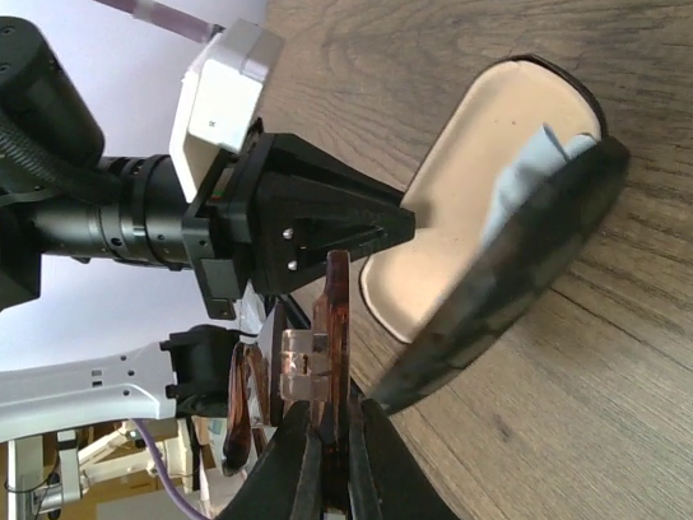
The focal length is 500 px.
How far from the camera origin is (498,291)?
4.89 inches

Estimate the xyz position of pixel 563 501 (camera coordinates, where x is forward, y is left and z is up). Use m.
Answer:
(0.248, -0.106, -0.118)

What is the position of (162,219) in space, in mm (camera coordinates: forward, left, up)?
(239, 90, 20)

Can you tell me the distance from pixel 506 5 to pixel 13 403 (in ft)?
1.552

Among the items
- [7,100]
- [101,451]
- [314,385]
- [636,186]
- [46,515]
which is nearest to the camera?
[314,385]

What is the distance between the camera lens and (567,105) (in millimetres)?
181

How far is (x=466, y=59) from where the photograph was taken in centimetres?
29.0

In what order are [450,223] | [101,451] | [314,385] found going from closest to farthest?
[314,385] < [450,223] < [101,451]

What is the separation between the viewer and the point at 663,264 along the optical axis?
196mm

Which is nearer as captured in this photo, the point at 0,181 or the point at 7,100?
the point at 7,100

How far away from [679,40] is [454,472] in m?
0.267

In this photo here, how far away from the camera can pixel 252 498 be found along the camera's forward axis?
0.195ft

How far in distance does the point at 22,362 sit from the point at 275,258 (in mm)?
687

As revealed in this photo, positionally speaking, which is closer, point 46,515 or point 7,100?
point 7,100

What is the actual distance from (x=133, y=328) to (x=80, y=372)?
0.365m

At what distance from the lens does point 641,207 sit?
20.2cm

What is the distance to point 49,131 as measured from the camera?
20.1 cm

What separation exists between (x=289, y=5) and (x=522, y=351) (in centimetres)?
46.6

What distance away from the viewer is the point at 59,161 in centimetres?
21.0

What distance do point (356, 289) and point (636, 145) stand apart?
0.887ft

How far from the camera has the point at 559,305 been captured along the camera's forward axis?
24.3 cm

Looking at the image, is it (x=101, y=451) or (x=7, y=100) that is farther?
(x=101, y=451)

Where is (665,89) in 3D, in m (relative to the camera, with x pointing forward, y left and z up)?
(0.190, -0.121, 0.065)
